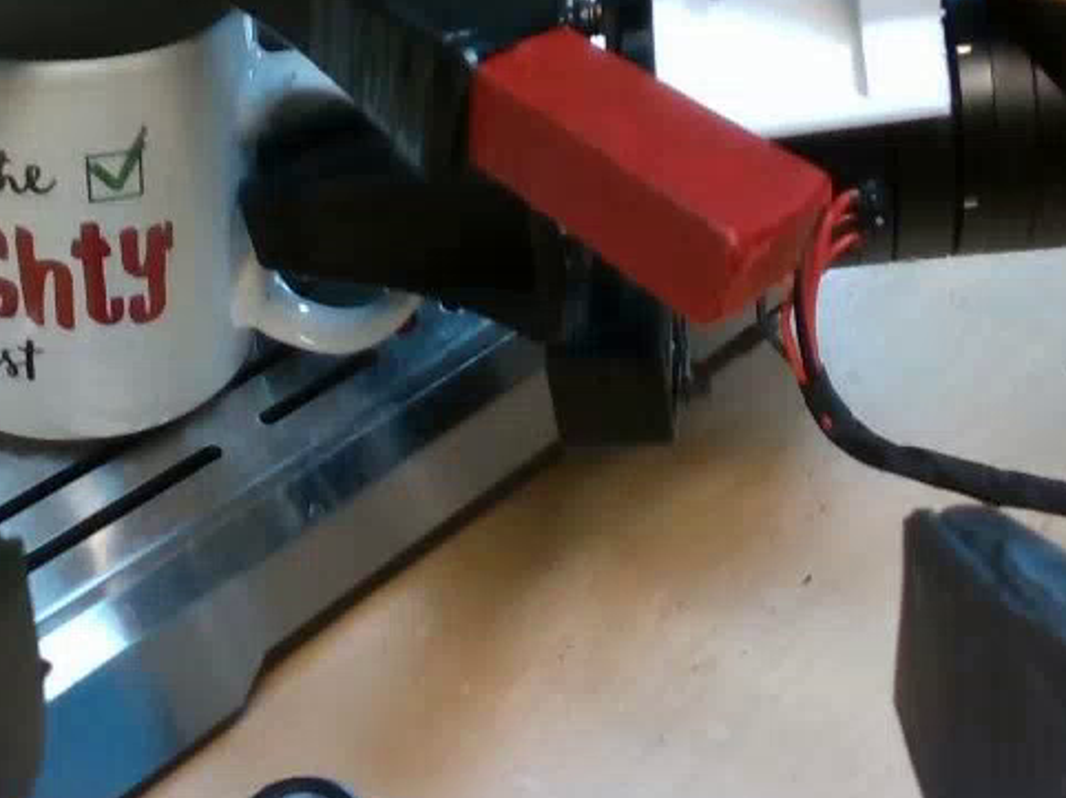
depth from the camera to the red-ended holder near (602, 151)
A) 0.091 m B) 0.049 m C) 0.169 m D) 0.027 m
C
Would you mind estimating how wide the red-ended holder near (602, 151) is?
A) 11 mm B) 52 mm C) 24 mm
C
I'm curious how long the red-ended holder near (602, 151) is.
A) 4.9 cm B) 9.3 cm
A
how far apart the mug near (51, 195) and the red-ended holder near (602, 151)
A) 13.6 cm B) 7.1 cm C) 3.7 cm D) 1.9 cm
A
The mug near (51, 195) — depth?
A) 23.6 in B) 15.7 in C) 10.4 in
C
